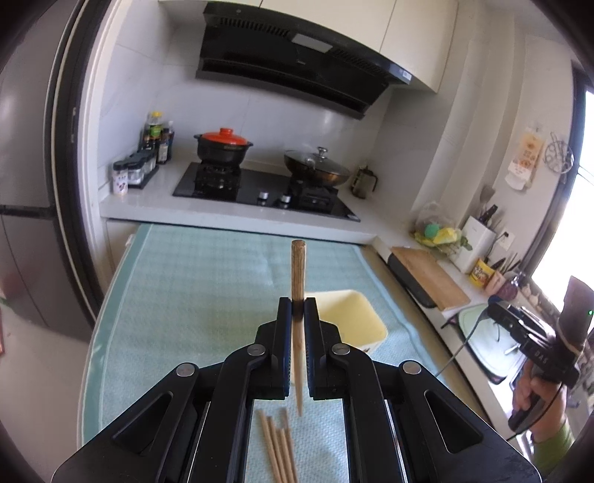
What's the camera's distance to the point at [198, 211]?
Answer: 655 mm
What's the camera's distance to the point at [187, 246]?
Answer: 590 mm
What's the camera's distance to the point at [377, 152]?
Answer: 1224 mm
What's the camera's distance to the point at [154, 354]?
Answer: 321 mm
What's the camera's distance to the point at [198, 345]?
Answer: 372 mm
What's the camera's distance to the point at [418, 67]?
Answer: 677 mm
